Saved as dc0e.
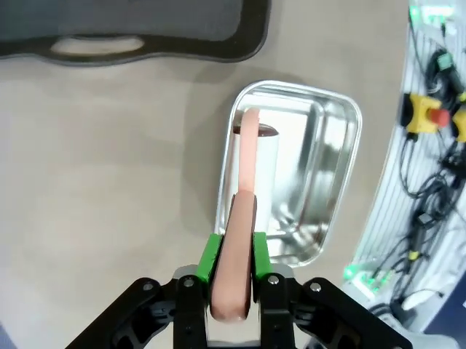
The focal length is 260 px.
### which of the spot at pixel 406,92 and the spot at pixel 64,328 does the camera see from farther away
The spot at pixel 406,92.

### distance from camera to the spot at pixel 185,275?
Approx. 0.109 m.

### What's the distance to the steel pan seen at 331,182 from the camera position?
Approx. 0.268 m.

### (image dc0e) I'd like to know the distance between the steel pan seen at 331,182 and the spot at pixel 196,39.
Approx. 0.197 m.

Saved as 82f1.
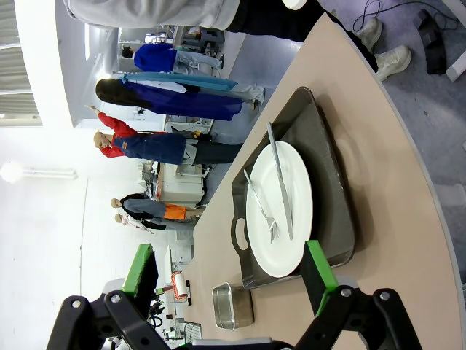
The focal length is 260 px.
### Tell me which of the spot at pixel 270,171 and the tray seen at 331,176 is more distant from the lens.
The spot at pixel 270,171.

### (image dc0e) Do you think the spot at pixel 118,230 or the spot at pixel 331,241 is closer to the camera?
The spot at pixel 118,230.

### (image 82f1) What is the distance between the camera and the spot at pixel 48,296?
Approx. 3.610 m.

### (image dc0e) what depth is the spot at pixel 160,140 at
Approx. 0.247 m.

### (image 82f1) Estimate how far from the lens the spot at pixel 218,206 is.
Approx. 0.932 m.

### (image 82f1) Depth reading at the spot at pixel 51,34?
Approx. 2.348 m.

